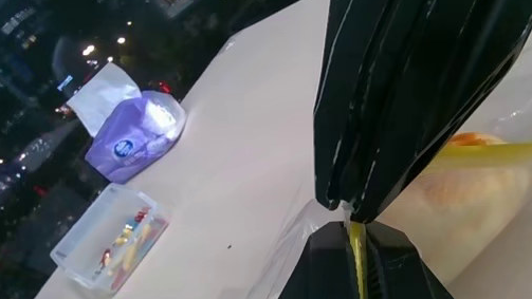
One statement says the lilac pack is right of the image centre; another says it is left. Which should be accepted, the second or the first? the second
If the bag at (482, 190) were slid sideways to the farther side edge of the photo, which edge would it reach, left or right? left
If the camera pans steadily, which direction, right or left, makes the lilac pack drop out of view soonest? right
